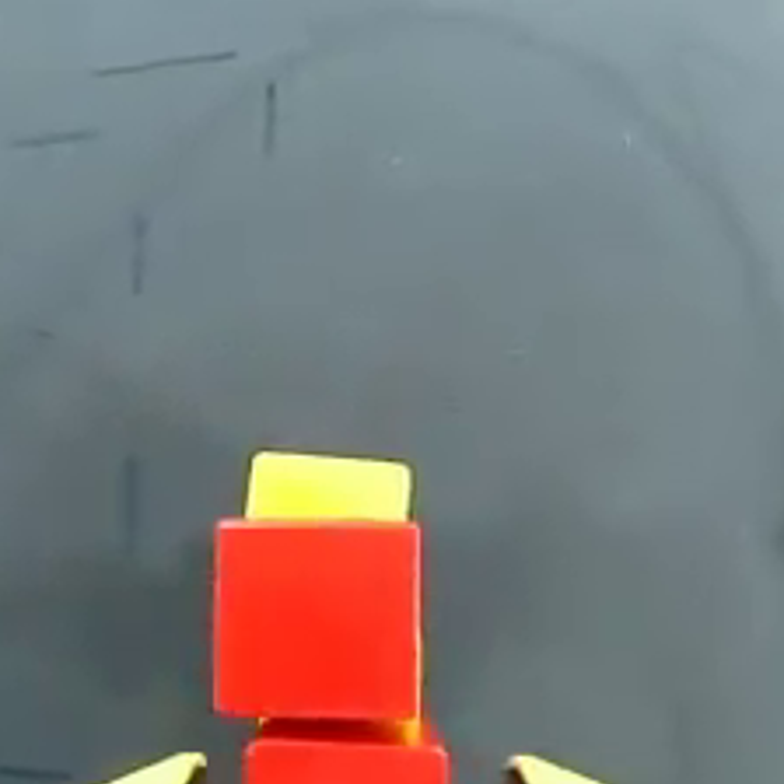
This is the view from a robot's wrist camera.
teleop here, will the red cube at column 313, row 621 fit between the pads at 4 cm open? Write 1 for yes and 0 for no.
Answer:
1
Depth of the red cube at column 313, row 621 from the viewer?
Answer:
10.6 cm
